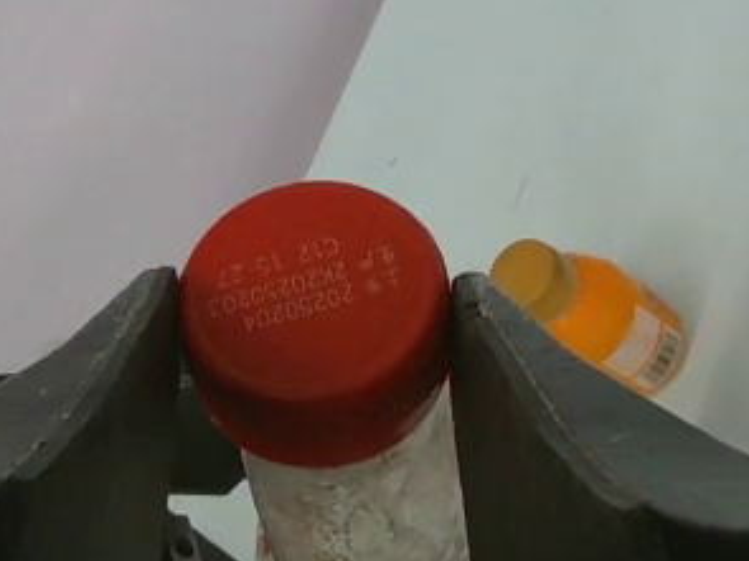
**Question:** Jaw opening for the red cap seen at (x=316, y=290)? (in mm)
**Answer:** Somewhere near 36 millimetres.

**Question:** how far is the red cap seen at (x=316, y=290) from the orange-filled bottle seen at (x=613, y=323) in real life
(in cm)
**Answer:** roughly 39.4 centimetres

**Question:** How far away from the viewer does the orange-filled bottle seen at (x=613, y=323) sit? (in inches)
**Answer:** Around 19.6 inches.

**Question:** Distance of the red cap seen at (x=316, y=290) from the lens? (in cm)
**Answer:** The camera is 13.7 centimetres from the red cap seen at (x=316, y=290).

